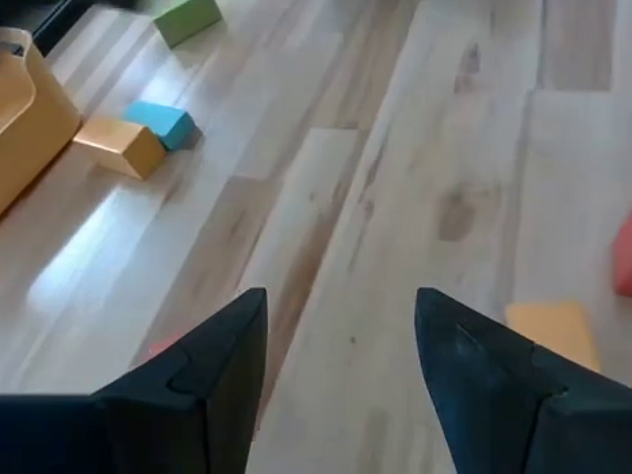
Question: If the robot picked up the orange rectangular block at x=121, y=144, which horizontal direction would it need to carry it to reach the flat orange wooden block at x=554, y=329?
Answer: right

Question: are the fingers sitting to the left of the green block at x=186, y=14? (Y/N)
Answer: N

Question: Relative to the flat orange wooden block at x=554, y=329, is the small blue block at x=163, y=122 on the left or the right in the image?
Answer: left

Question: Would a 10 cm forward shift leave the gripper's fingertips beyond the orange rectangular block at x=121, y=144? (Y/N)
Answer: N

Question: Would the fingertips undershoot the level of the green block at x=186, y=14 were the gripper moved 20 cm forward along its axis? (Y/N)
Answer: Y

